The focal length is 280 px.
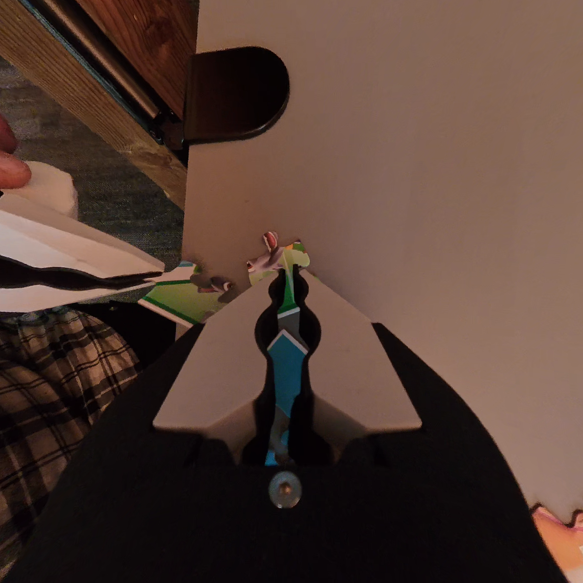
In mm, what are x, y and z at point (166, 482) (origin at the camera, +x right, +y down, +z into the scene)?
(-22, 34, 49)

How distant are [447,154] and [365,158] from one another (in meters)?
0.044

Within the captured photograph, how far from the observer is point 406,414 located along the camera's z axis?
66 millimetres

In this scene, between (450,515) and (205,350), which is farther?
(205,350)

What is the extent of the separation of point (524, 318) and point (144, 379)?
167 mm

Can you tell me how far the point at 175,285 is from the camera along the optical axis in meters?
0.148

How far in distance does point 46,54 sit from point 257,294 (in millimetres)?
448

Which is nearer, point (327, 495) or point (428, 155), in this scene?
point (327, 495)

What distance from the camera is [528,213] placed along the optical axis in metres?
0.144

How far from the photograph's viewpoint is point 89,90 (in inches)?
14.62

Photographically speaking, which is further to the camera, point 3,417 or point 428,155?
point 3,417

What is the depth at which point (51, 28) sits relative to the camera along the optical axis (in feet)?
0.613

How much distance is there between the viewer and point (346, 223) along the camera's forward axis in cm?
15.9

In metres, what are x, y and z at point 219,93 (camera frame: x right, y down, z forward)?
(-0.046, -0.125, 0.177)

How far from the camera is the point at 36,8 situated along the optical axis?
0.181 meters

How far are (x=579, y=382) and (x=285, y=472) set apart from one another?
157mm

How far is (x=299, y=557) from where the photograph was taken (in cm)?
4.1

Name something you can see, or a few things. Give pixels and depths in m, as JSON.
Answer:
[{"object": "desk", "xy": [459, 181], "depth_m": 0.152}]
